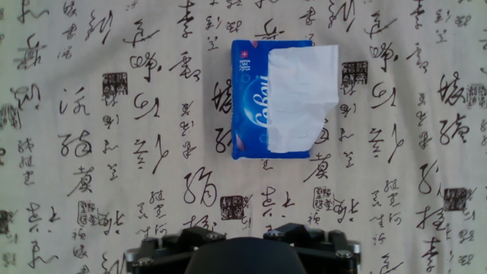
### Find the true width of the white napkin near (303, 67). Use centimetres. Roughly is fine.
about 8 centimeters

### What's your best estimate of how long the white napkin near (303, 67) is, in centimetres? Roughly is fine.
about 12 centimeters

